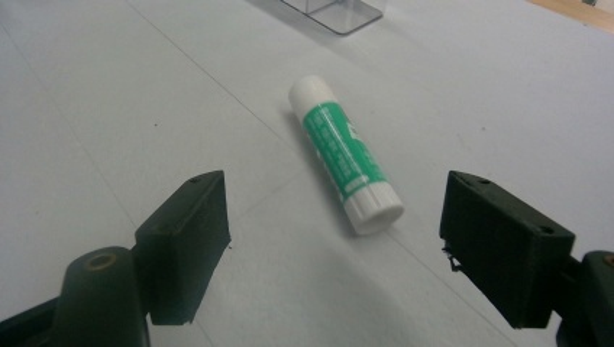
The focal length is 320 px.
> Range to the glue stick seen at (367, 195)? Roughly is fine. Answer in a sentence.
In camera coordinates, the glue stick seen at (367, 195) has a depth of 14cm.
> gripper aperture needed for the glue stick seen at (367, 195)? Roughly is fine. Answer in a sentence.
The true width of the glue stick seen at (367, 195) is 2cm.
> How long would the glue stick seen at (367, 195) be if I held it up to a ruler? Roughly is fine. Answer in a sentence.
The estimated length of the glue stick seen at (367, 195) is 10cm.
